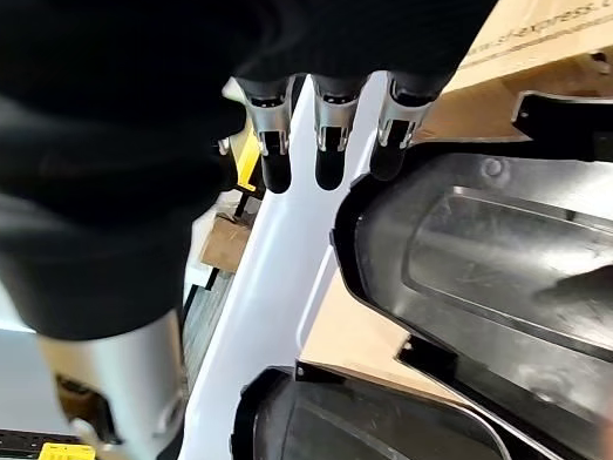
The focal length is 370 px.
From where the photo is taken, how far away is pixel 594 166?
16.1cm

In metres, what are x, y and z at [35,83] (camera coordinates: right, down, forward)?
(-0.031, -0.017, 0.044)

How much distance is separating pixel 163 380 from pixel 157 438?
1.6 cm

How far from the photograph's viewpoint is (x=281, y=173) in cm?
16.9

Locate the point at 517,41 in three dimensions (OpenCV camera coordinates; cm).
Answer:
(11.2, -9.9, 19.9)

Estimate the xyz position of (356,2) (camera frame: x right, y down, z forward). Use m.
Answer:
(0.009, -0.040, 0.068)

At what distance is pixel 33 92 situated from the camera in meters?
0.044

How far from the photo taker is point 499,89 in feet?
0.694

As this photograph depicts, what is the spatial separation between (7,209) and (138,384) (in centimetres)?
4.0

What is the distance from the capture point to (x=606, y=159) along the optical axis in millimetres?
158

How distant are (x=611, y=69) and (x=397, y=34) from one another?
0.489ft

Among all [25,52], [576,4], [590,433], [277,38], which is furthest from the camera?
[576,4]

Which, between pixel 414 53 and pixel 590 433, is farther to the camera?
pixel 590 433

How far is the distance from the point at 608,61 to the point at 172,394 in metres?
0.212

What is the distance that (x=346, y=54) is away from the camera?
0.082 m

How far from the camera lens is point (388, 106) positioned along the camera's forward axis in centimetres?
13.9

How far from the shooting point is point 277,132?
153mm

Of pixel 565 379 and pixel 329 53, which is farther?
pixel 565 379

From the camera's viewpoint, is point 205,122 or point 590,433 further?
point 590,433

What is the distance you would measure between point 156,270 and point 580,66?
0.205 metres

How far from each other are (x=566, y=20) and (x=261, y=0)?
7.49 inches

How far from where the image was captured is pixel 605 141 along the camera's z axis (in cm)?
15.8

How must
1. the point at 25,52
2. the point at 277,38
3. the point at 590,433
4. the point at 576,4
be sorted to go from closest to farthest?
the point at 25,52 < the point at 277,38 < the point at 590,433 < the point at 576,4
